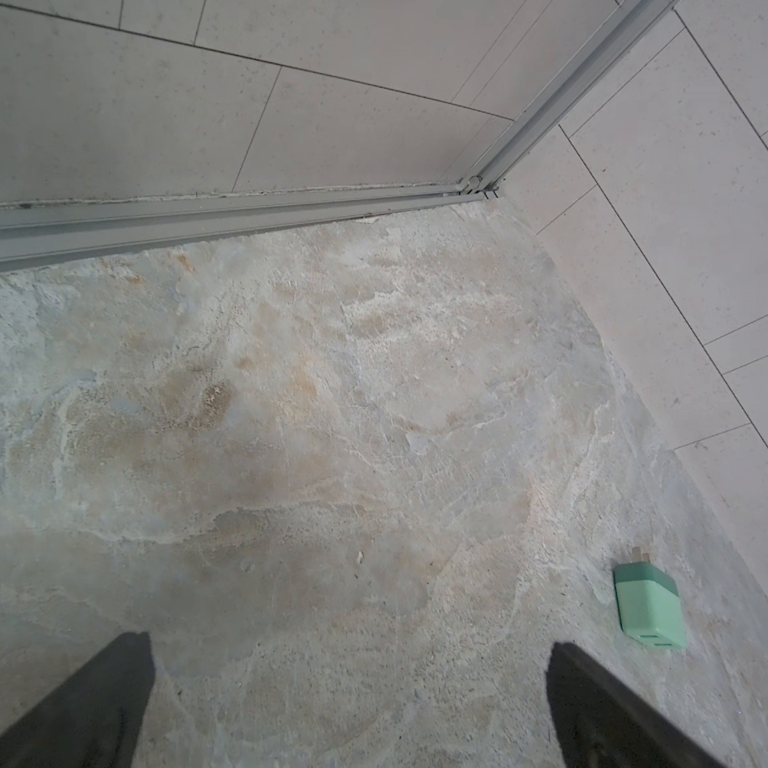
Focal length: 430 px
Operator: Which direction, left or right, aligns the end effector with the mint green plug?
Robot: right
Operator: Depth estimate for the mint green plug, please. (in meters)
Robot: 0.297
